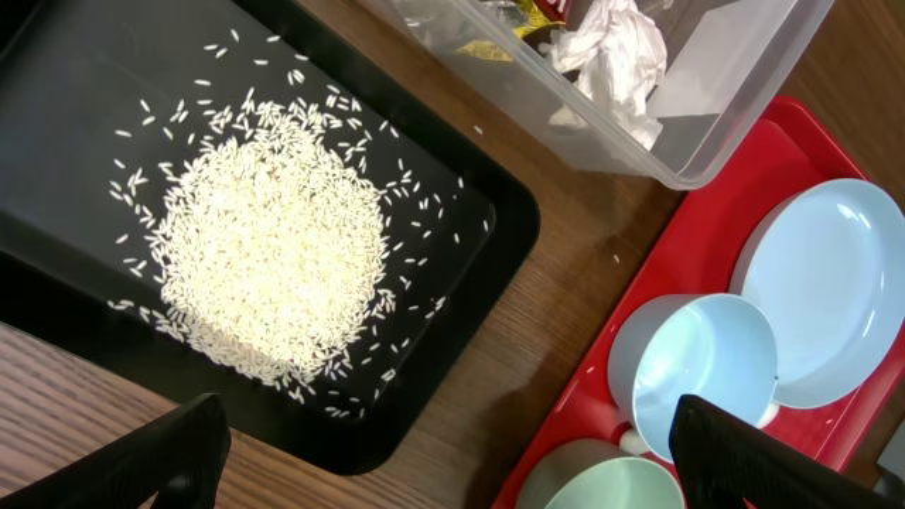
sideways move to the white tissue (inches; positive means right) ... 3
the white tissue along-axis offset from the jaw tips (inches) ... 7
